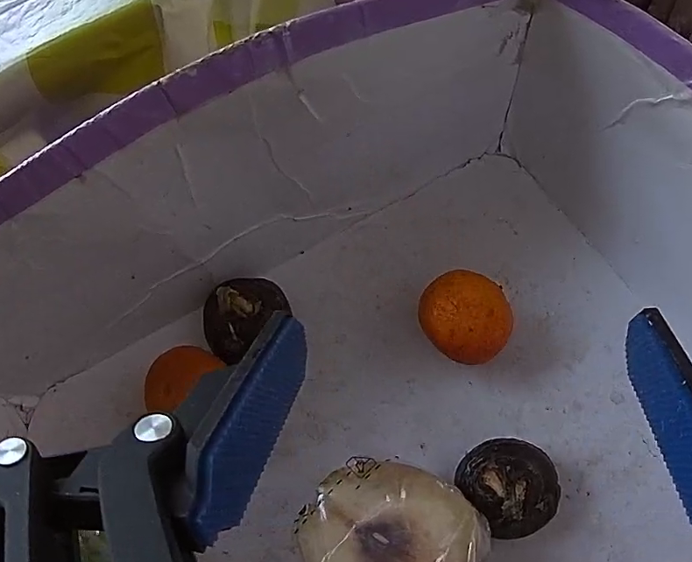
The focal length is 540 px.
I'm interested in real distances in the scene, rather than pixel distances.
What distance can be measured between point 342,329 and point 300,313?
0.021 m

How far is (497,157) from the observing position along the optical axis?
0.859 feet

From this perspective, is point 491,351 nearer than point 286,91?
No

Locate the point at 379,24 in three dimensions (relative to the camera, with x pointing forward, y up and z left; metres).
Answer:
(0.165, 0.084, -0.009)

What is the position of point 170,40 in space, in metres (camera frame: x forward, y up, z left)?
(0.196, 0.092, 0.076)

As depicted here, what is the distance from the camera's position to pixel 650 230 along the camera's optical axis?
20.0cm

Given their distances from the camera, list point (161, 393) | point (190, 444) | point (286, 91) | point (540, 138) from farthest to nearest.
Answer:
point (540, 138) > point (161, 393) > point (286, 91) > point (190, 444)

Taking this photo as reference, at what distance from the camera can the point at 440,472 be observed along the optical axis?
0.207 meters

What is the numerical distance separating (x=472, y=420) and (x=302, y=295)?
9.2 centimetres

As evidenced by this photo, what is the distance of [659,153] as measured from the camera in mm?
175

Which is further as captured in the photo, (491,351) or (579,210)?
(579,210)

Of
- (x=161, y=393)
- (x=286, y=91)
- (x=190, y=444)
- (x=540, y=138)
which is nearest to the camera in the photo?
(x=190, y=444)

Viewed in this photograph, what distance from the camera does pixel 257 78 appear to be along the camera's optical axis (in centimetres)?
16.6

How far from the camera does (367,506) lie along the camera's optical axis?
0.582ft

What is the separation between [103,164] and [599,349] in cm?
20.8

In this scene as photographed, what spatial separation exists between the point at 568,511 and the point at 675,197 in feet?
0.441

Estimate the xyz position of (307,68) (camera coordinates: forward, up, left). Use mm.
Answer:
(170, 69, 15)

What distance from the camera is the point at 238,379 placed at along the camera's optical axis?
95mm

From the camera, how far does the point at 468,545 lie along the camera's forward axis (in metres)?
0.163

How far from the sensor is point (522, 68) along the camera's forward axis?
0.685ft

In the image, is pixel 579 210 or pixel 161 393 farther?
pixel 579 210

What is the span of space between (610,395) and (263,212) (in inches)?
6.53

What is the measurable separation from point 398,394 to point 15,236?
0.521 feet
